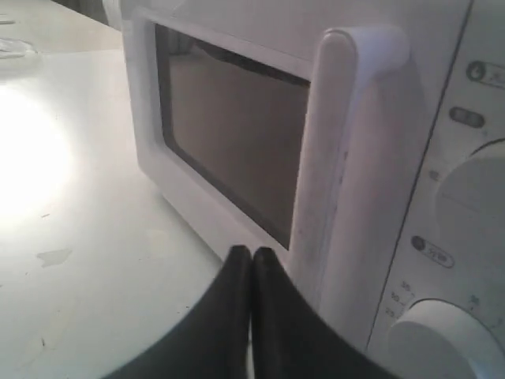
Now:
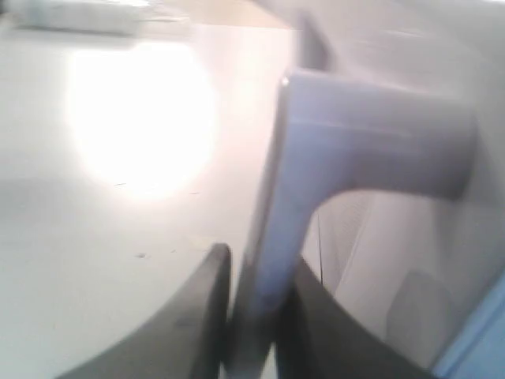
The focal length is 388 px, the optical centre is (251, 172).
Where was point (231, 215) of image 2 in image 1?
[89, 220]
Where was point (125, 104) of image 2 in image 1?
out of view
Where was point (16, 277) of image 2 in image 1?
out of view
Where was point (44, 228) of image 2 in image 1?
out of view
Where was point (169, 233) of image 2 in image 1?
[27, 254]
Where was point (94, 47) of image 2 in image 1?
out of view
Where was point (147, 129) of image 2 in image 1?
out of view
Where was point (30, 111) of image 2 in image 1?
out of view
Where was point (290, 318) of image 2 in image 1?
on the gripper
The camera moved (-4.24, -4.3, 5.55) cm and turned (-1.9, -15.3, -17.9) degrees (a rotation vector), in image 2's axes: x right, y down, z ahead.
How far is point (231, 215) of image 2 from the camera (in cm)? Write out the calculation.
Same point in image 1: (89, 220)
Lens distortion: small
With the camera's turn undone = (89, 220) rotated by (1.9, 15.3, 17.9) degrees = (195, 171)
Shift in y = 171 − 215 = -44 px
Pixels from centre = 171 − 172 = -1 px
Depth = (focal length × move down − pixels from centre × move ahead) ÷ shift = (388 × (-4.3) − (-1) × 5.55) ÷ (-44) = (-1668.4 − (-5.55)) ÷ (-44) = -1662.85 ÷ (-44) = 37.8 cm
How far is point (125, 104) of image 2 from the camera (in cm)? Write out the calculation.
Same point in image 1: out of view, so can't triangulate
Estimated depth ≈ 56.3 cm
